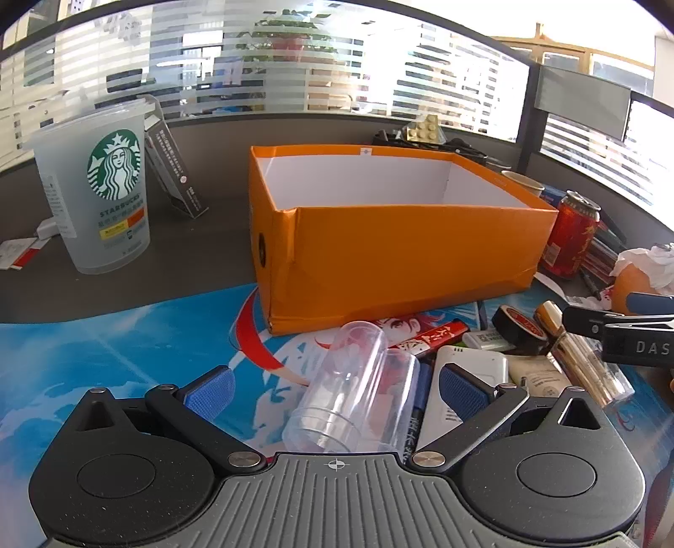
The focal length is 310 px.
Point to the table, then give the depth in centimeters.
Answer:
[202, 253], 32.3 centimeters

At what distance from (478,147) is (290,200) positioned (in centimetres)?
43.9

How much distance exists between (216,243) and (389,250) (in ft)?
0.721

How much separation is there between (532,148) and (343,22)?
50.5 centimetres

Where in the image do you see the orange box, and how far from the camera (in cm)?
(396, 253), 21.8 cm

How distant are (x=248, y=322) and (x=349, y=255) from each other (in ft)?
0.331

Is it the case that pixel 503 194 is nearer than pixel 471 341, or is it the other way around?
pixel 471 341

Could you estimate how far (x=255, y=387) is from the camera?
198mm

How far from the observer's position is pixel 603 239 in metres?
0.393

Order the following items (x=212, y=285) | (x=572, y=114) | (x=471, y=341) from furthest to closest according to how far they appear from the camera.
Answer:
(x=572, y=114) > (x=212, y=285) > (x=471, y=341)

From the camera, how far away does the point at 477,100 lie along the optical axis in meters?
0.497

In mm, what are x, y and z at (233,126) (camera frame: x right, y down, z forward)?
(-154, -242, 400)

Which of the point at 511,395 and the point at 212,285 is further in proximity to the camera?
the point at 212,285

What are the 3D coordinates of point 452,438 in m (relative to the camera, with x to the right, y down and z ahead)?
(0.028, 0.036, 0.068)

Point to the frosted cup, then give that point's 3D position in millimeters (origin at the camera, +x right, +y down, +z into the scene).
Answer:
(95, 190), at (-235, -97, 225)

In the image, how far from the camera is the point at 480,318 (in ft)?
0.904

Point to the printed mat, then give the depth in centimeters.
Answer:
(127, 350), 20.4 centimeters

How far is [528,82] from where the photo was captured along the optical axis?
49.3cm

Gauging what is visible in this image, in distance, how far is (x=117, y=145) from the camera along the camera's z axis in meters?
0.223

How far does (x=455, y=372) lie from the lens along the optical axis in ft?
0.381

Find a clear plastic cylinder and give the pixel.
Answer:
[346, 392]

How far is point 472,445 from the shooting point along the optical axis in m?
0.064
